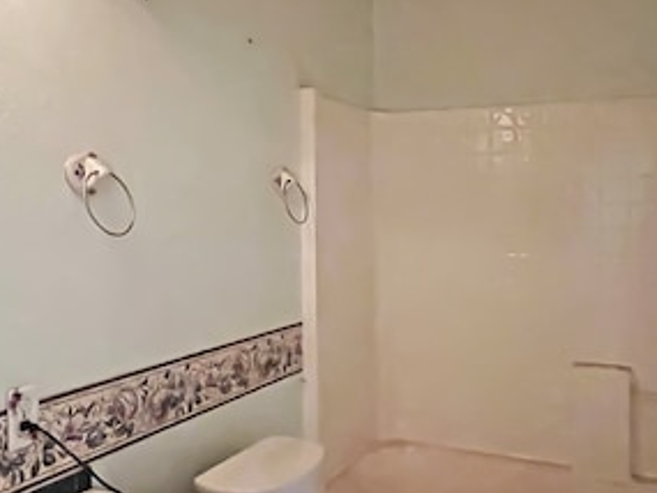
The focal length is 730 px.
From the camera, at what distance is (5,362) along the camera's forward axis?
4.13 feet

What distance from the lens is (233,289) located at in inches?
77.9

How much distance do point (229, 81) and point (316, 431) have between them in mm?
1142

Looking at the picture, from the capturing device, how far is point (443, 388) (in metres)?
2.95

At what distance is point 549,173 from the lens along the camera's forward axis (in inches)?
111

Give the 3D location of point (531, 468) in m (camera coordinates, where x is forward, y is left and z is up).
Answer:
(2.80, -0.75, -0.83)

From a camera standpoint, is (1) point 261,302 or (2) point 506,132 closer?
(1) point 261,302

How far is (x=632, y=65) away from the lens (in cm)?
273

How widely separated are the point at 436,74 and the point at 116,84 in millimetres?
1706

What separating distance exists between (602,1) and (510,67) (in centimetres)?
39

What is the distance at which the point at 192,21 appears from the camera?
6.00ft

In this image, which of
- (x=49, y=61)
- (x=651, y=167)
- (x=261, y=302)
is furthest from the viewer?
(x=651, y=167)

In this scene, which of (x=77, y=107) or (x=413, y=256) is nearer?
(x=77, y=107)

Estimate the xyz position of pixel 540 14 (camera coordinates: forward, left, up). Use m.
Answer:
(2.83, -0.79, 0.87)

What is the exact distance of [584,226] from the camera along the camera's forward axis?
9.13 ft

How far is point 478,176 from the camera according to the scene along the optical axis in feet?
9.60

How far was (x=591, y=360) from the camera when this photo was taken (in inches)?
109

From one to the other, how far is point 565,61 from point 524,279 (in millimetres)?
832

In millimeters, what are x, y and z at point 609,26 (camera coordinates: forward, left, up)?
(2749, -1015, 801)

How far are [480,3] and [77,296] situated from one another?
211 centimetres

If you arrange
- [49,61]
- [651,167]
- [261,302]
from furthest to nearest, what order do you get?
[651,167] → [261,302] → [49,61]

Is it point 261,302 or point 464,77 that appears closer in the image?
point 261,302

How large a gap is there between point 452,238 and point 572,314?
527mm
